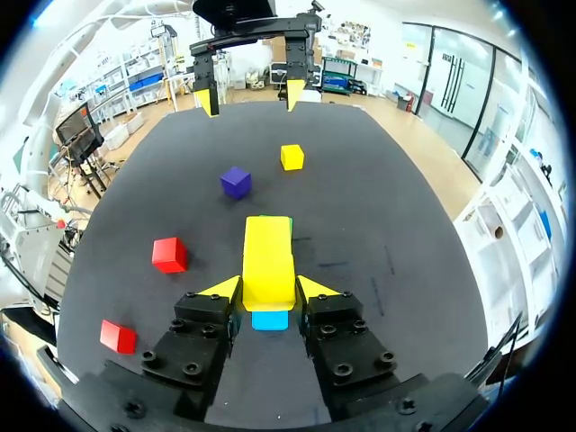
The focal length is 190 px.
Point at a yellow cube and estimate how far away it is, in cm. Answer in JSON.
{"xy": [291, 153], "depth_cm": 29.2}
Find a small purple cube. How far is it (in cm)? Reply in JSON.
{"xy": [237, 180], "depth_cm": 24.8}
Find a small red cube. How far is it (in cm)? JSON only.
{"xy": [168, 254], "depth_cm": 17.6}
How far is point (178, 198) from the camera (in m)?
0.27
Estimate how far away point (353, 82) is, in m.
3.23
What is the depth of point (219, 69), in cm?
226.0
